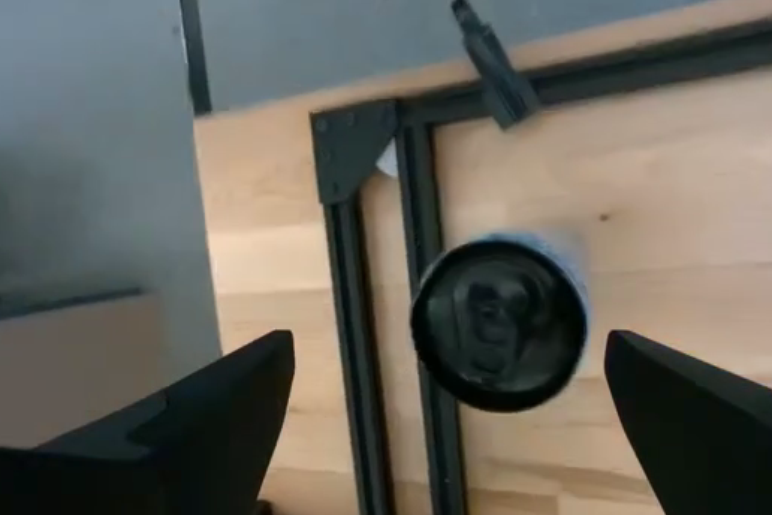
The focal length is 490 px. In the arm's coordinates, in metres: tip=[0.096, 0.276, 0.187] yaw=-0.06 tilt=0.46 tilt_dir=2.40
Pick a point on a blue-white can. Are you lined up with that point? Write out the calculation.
Blue-white can: at (500, 321)
Where the gripper would land: (487, 315)
Gap right in the image ≈ 0.004 m
Gap up in the image ≈ -0.002 m
Image right, in the arm's axes = (cos(yaw), sin(yaw)) = (cos(-0.06), sin(-0.06)) = (0.998, -0.060)
Image up, in the arm's axes = (-sin(yaw), cos(yaw)) = (0.060, 0.998)
Move = gap right × image right + gap up × image up = 0.004 × (0.998, -0.060) + (-0.002) × (0.060, 0.998) = (0.004, -0.002) m
New position = tip + move = (0.096, 0.276) + (0.004, -0.002) = (0.100, 0.274) m
Distance to move = √(0.004² + (-0.002)²) = 0.004 m
Lined up (within 0.02 m)? 0.004 < 0.02, so yes
